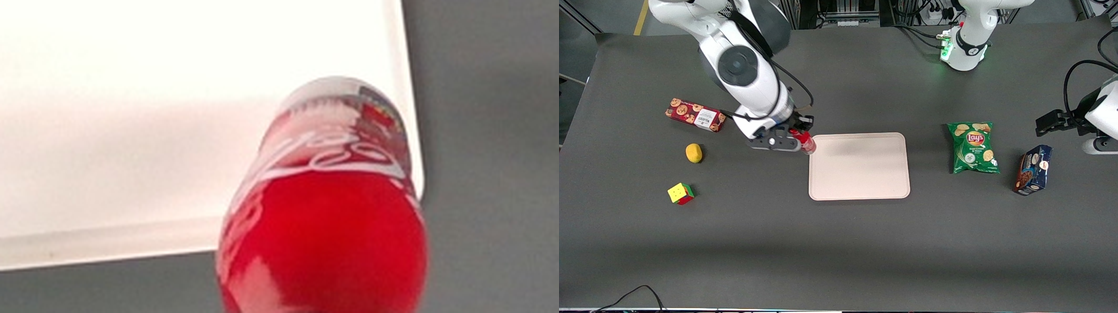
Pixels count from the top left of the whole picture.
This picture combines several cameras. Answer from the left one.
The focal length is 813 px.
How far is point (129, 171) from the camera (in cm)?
48.4
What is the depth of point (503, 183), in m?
0.481
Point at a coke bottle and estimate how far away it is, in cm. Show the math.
Location: (322, 238)
Edge pixels: (225, 304), (414, 306)
Size in pixels = √((414 − 225)² + (306 − 304)²) = 189 px
True size ≈ 4.2 cm
Distance from the camera = focal length × true size ÷ size in pixels = 813 × 4.2 ÷ 189 = 18.1 cm
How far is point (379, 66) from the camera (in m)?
0.459
